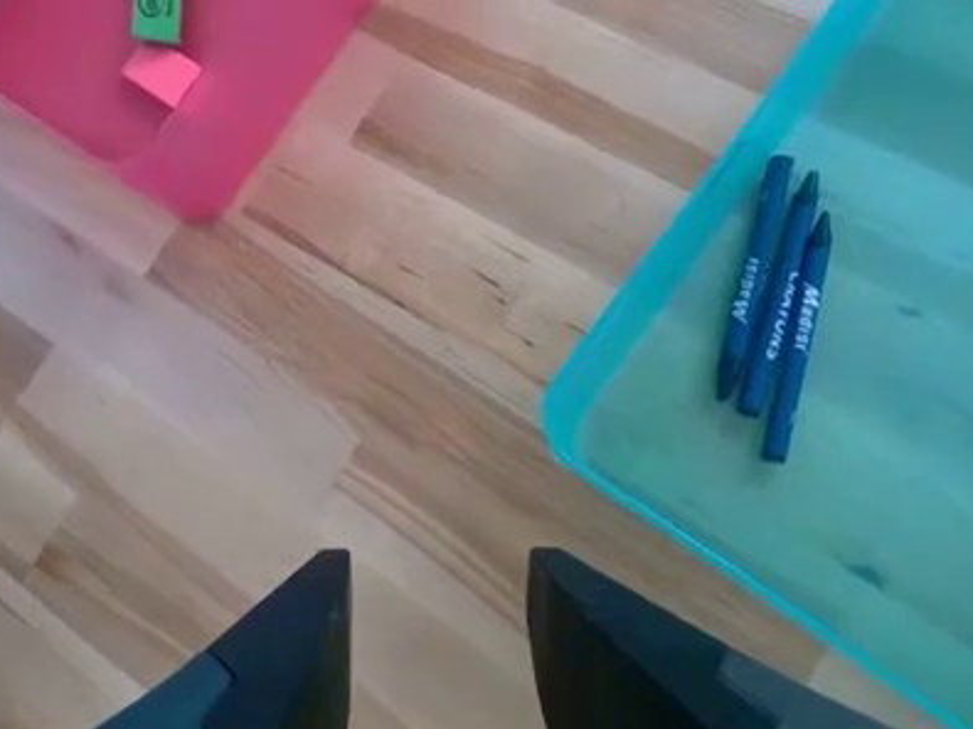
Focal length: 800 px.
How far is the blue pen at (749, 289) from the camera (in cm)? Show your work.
Real size ≈ 9.0 cm
Edge pixels: (722, 400), (783, 156)
Size in the image = √((783 − 722)² + (400 − 156)²) = 252 px
Depth = focal length × real size / size in the image = 800 × 9.0 / 252 = 28.6 cm
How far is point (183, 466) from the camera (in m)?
0.318
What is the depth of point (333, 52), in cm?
33.3
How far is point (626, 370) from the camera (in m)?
0.286
